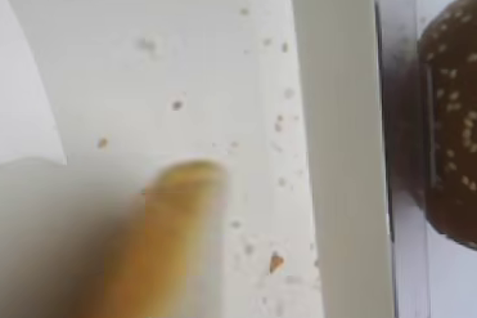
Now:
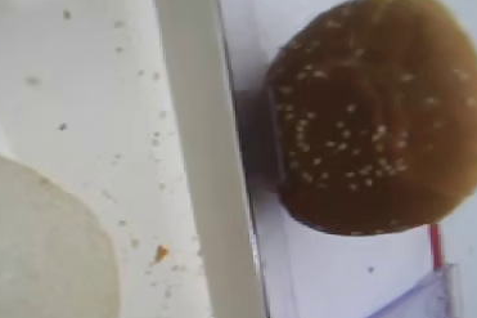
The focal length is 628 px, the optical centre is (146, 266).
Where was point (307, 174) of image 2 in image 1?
[468, 179]
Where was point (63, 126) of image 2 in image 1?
[178, 104]
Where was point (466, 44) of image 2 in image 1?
out of view
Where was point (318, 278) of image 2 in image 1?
[436, 295]
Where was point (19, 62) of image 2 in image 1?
[137, 24]
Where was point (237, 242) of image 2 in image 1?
[366, 254]
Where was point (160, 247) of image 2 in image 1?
[274, 255]
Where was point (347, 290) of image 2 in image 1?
[465, 309]
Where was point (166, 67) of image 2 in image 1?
[298, 39]
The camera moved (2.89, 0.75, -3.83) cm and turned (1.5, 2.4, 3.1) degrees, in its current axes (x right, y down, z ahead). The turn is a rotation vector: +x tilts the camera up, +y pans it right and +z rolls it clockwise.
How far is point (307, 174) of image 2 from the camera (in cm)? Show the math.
Same point in image 1: (468, 179)
Lens distortion: small
Corrected for the turn = (468, 179) rotated by (-1.5, -2.4, -3.1) degrees = (430, 181)
Parallax in x = 430 - 307 = 123 px
Pixels from centre = 430 - 146 = 284 px
Depth = (focal length * move right - pixels from centre * move ahead) / parallax = (628 * 2.89 - 284 * (-3.83)) / 123 = (1814.92 - (-1087.72)) / 123 = 2902.64 / 123 = 23.6 cm
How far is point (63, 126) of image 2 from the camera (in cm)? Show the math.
Same point in image 1: (178, 104)
Lens distortion: small
Corrected for the turn = (178, 104) rotated by (-1.5, -2.4, -3.1) degrees = (143, 121)
Parallax in x = 143 - 63 = 80 px
Pixels from centre = 143 - 146 = -3 px
Depth = (focal length * move right - pixels from centre * move ahead) / parallax = (628 * 2.89 - (-3) * (-3.83)) / 80 = (1814.92 - 11.49) / 80 = 1803.43 / 80 = 22.5 cm
